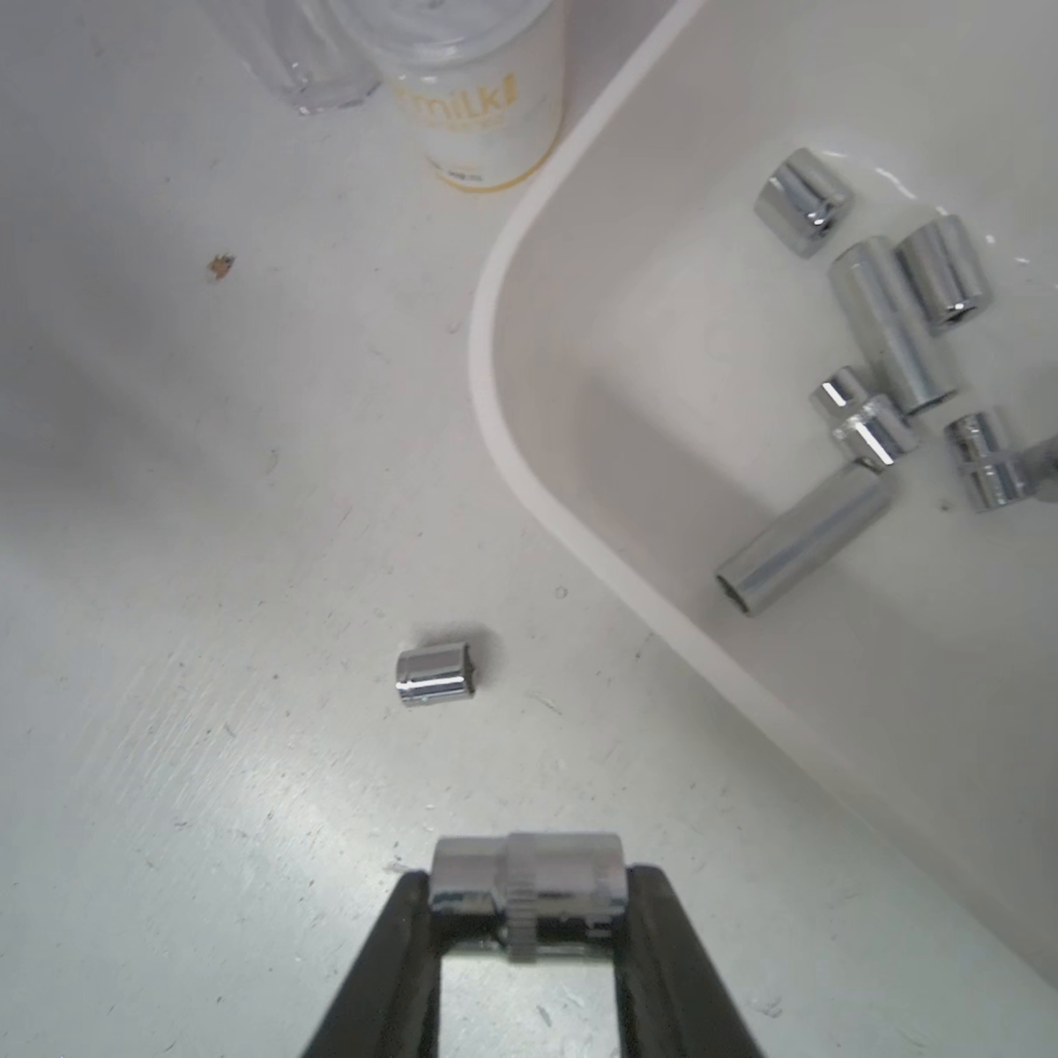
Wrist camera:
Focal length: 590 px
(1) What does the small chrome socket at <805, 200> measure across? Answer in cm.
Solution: 2.5 cm
